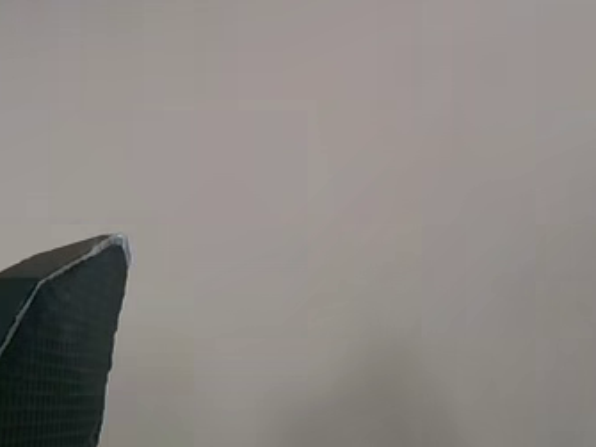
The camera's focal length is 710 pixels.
sensor-to-point (349, 364) distance: 16 cm.
camera-to-point (20, 312) distance: 7 cm.
point (9, 323) range from camera: 7 cm.
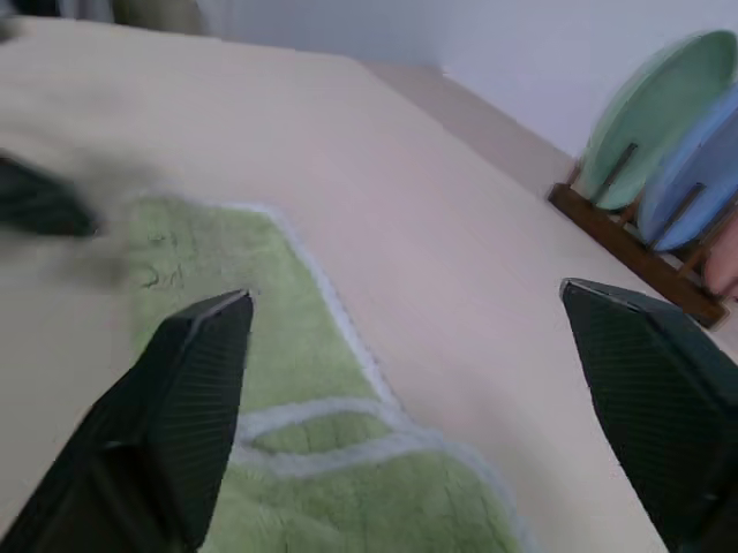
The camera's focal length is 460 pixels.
sensor-to-point (106, 400) distance: 6 cm.
camera-to-point (423, 516) distance: 19 cm.
point (688, 216) range from camera: 39 cm.
